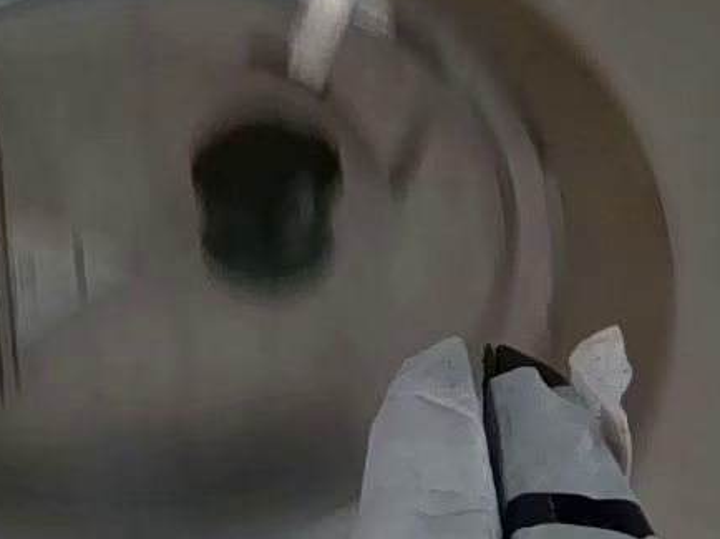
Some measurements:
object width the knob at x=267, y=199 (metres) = 0.039
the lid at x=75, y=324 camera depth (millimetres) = 306
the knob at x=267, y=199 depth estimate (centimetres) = 29.9
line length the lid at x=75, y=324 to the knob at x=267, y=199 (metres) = 0.066
